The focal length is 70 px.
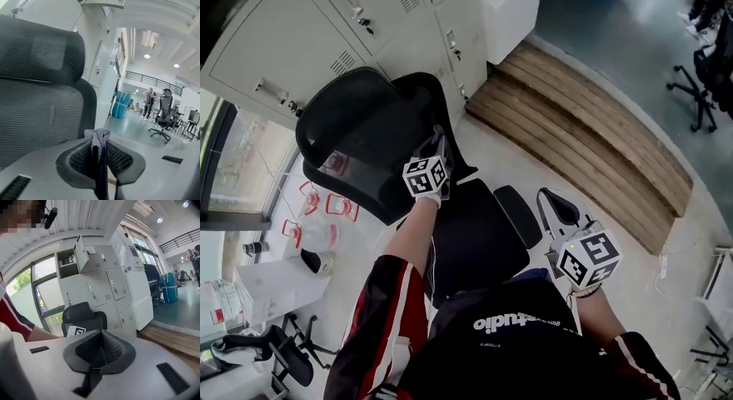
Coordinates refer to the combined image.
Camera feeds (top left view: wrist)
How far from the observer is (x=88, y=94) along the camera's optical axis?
0.25m

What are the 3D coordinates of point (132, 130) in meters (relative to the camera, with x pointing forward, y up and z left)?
(1.515, -0.747, -0.793)

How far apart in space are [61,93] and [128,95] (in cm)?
223.0

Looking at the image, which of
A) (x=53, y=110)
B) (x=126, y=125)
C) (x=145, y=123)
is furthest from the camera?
(x=145, y=123)

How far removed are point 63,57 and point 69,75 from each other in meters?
0.05

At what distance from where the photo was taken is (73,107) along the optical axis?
0.22 m

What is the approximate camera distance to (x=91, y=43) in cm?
45.1

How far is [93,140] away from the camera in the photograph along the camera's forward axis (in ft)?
0.29

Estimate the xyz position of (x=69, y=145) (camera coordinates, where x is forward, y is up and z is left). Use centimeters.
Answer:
(6.6, -5.3, 3.5)

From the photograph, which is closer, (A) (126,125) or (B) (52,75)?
(B) (52,75)

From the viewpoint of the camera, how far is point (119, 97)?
2.24 metres

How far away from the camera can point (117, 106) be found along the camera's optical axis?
2.28 m

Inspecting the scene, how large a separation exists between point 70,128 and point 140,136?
164.9 cm

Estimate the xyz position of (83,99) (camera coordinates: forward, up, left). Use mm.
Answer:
(241, 2, 60)

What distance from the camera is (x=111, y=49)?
801 mm

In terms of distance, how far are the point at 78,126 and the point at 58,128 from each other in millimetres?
66

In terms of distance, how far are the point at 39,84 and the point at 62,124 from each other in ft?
0.44

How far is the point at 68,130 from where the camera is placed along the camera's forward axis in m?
0.20

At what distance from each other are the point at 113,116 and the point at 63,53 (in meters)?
2.39

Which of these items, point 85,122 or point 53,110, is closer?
point 53,110

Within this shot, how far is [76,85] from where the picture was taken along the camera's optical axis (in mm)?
211

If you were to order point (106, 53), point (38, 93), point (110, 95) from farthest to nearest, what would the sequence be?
point (110, 95) > point (106, 53) > point (38, 93)

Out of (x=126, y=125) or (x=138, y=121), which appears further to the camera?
(x=138, y=121)
